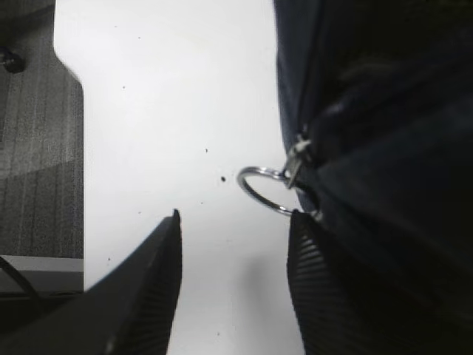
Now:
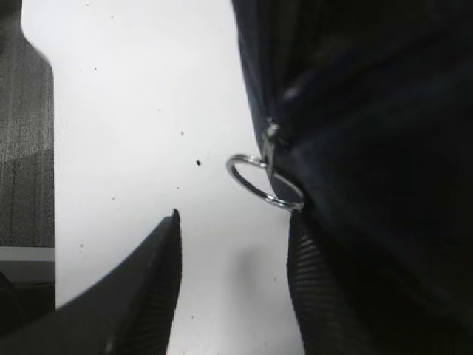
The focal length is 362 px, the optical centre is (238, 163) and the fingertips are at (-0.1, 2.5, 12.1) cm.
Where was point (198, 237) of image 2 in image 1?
[213, 248]
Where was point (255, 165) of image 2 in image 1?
[268, 176]
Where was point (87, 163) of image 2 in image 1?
[113, 177]
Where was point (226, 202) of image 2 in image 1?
[247, 216]
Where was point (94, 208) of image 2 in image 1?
[121, 222]
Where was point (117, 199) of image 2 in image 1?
[143, 213]
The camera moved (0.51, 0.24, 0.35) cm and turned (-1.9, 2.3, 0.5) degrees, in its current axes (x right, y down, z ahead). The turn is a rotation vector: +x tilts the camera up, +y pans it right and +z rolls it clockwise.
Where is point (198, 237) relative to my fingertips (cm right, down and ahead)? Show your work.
Match in image 1: (213, 248)
Lens distortion: small
With the camera's turn undone = (213, 248) rotated by (1.9, -2.3, -0.5) degrees = (199, 236)
Disparity in x = 199 - 198 = 1 px, too small to triangulate
Estimated depth: about 19.1 cm
Right of the camera = (x - centre x) * depth / focal length = (198 - 238) * 19.1 / 362 = -2.1 cm
Down from the camera = (y - centre y) * depth / focal length = (237 - 163) * 19.1 / 362 = 3.9 cm
Offset = (right, down, depth) - fingertips = (-2.1, 3.9, 19.1) - (-0.1, 2.5, 12.1) = (-2.0, 1.4, 7.0) cm
Between the fingers? no
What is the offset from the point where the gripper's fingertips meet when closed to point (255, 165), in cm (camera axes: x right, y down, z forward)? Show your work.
Match in image 1: (268, 176)
Lens distortion: small
With the camera's turn undone = (268, 176) rotated by (1.9, -2.3, -0.5) degrees = (253, 164)
Disparity in x = 253 - 255 = -2 px, too small to triangulate
Estimated depth: about 19.7 cm
Right of the camera = (x - centre x) * depth / focal length = (255 - 238) * 19.7 / 362 = 0.9 cm
Down from the camera = (y - centre y) * depth / focal length = (165 - 163) * 19.7 / 362 = 0.1 cm
Offset = (right, down, depth) - fingertips = (0.9, 0.1, 19.7) - (-0.1, 2.5, 12.1) = (1.0, -2.4, 7.6) cm
Between the fingers? no
